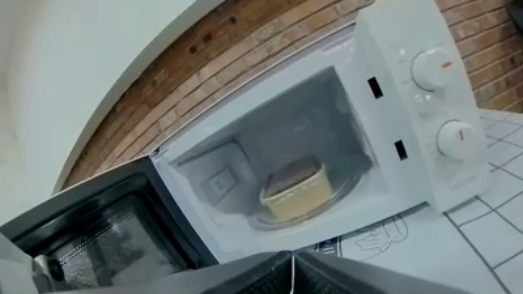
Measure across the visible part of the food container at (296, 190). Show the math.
Physical size ≈ 10.8 cm
Edge pixels: (265, 207), (327, 176)
Apparent size = √((327 - 265)² + (207 - 176)²) = 69 px
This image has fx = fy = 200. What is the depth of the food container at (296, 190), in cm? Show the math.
Distance = focal length × physical size / apparent size = 200 × 10.8 / 69 = 31.3 cm
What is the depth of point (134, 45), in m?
0.565
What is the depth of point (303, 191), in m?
0.287
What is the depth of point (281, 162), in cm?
53.7
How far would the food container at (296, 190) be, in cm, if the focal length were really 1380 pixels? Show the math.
Distance = focal length × physical size / apparent size = 1380 × 10.8 / 69 = 216.0 cm
